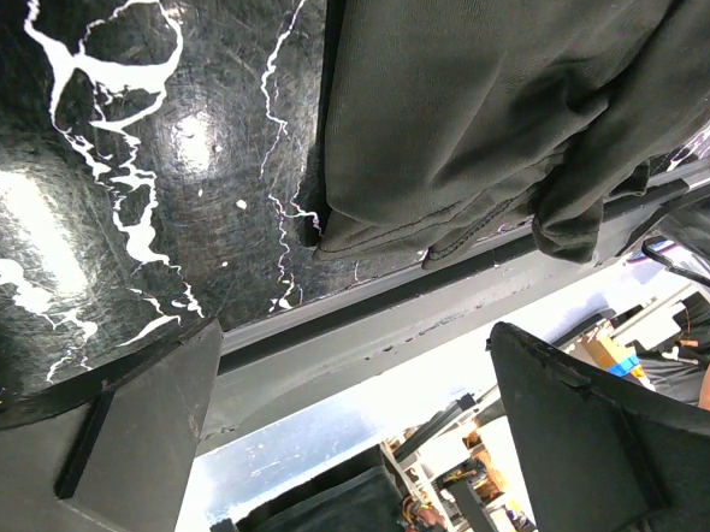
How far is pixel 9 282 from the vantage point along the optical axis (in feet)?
0.411

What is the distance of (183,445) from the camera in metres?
0.116

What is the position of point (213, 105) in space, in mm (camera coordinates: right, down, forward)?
(-34, -38, 112)

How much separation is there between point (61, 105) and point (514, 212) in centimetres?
20.6

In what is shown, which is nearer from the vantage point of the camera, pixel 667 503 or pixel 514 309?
pixel 667 503

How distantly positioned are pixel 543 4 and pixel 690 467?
11.9cm

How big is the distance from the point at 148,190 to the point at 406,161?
7.1 cm

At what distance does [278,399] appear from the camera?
307 millimetres

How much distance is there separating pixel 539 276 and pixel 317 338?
215 mm

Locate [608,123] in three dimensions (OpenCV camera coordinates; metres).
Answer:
(0.094, -0.053, 0.170)

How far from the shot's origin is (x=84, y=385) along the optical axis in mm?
87

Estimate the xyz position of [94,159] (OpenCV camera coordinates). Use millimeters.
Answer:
(-60, -25, 108)

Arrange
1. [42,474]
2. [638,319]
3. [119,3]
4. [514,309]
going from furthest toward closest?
[638,319], [514,309], [119,3], [42,474]

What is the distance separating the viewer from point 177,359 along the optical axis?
0.111 meters

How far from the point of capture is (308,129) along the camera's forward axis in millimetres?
133

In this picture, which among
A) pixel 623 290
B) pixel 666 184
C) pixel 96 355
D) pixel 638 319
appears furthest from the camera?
pixel 638 319

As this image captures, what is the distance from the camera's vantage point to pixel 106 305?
0.501 feet

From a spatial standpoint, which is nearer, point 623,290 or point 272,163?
point 272,163

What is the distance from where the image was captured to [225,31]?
98 mm

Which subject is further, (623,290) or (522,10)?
(623,290)

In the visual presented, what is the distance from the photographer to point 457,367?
54.7 centimetres

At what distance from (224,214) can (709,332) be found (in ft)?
5.457
